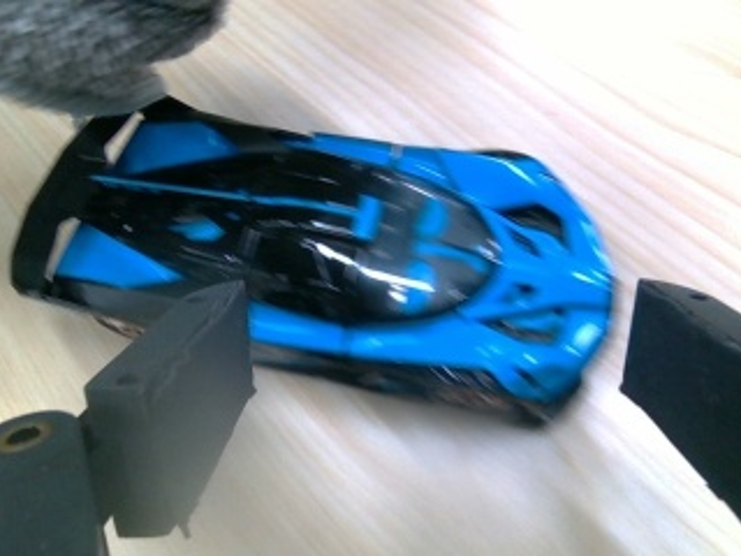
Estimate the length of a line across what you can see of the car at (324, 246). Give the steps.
True size ≈ 14.8 cm
Edges: (40, 191), (610, 303)
Size in the image = √((610 − 40)² + (303 − 191)²) = 581 px
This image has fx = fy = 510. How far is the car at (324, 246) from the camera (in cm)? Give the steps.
Depth = focal length × true size / size in the image = 510 × 14.8 / 581 = 13.0 cm
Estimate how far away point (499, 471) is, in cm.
12.3
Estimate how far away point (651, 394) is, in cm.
8.2
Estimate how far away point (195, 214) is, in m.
0.125
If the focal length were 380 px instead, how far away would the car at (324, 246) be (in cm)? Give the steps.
Depth = focal length × true size / size in the image = 380 × 14.8 / 581 = 9.7 cm
